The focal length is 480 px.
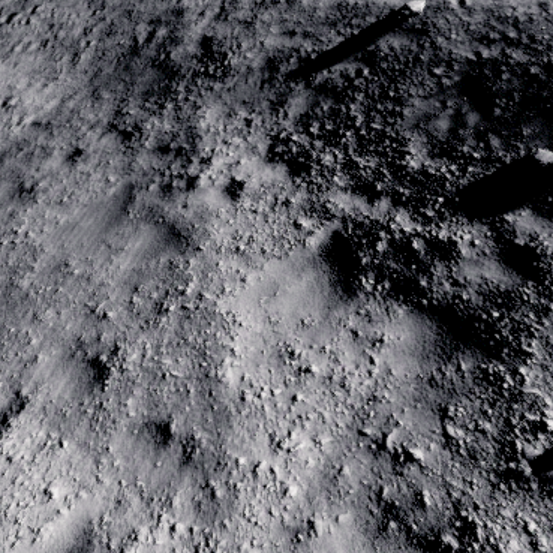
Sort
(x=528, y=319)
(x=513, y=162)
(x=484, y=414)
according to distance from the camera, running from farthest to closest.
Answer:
(x=513, y=162) > (x=528, y=319) > (x=484, y=414)

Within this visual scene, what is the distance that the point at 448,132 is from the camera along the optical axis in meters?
7.29

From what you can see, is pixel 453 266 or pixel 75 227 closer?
pixel 453 266

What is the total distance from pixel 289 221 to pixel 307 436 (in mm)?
3222

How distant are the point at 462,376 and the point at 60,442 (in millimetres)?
3971

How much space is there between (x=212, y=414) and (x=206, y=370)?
1.81ft

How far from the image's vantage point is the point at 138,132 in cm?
976

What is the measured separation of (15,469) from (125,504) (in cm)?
135

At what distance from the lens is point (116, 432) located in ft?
15.4

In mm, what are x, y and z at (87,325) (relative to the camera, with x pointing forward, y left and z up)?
(6059, 2319, -654)

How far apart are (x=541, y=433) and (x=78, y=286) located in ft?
19.2

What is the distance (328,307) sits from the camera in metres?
5.16

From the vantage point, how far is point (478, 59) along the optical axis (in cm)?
827

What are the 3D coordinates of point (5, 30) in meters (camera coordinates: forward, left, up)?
(14.97, 7.55, 6.74)

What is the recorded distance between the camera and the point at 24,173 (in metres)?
9.83

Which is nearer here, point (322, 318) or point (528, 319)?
point (528, 319)

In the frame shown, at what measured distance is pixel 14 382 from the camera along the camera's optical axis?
573 cm

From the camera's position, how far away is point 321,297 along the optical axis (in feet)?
17.4

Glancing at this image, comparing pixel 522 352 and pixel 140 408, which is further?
pixel 140 408

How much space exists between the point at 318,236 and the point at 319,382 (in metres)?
2.25

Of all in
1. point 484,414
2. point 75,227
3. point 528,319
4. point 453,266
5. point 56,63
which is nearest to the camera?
point 484,414

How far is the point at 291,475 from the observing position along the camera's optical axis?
3.82 metres

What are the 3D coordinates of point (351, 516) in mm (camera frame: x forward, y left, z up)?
(3413, -573, -1830)
